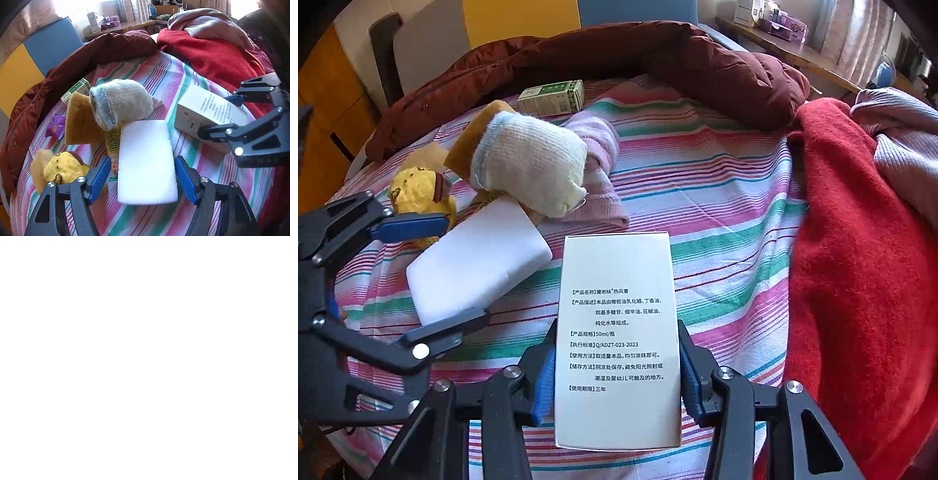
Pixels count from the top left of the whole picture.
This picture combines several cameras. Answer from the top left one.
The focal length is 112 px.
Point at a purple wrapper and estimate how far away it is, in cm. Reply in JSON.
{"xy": [55, 128], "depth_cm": 15.9}
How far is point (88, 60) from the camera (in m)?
0.234
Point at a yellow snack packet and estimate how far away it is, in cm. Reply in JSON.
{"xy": [113, 141], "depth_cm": 14.2}
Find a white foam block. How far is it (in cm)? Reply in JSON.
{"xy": [146, 163], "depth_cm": 10.6}
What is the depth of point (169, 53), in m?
0.261
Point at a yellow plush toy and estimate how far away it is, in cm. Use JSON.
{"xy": [63, 169], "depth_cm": 8.7}
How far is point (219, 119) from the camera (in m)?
0.105
